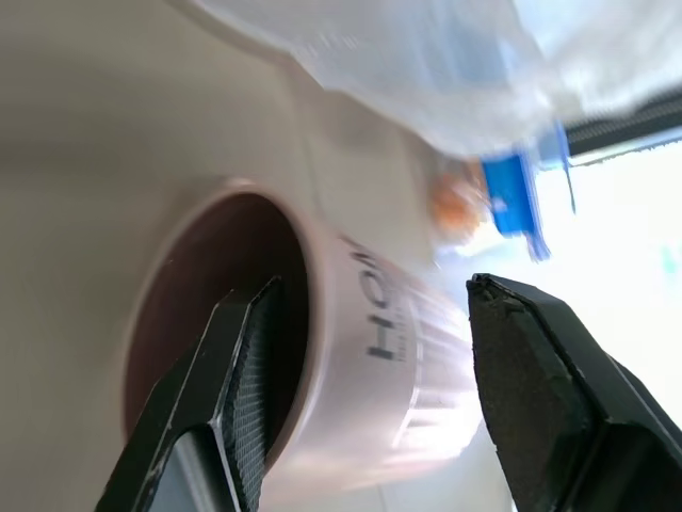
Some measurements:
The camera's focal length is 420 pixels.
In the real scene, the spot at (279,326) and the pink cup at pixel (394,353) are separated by 0.029 meters, point to point.
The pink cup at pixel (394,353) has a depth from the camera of 0.105 meters.
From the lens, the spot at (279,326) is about 0.103 meters away.
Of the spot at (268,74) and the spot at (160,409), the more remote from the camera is the spot at (268,74).
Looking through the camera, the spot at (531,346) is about 0.068 meters away.
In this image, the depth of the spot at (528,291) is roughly 0.082 meters.
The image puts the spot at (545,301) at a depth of 0.076 meters.
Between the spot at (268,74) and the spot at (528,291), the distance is 0.160 meters.
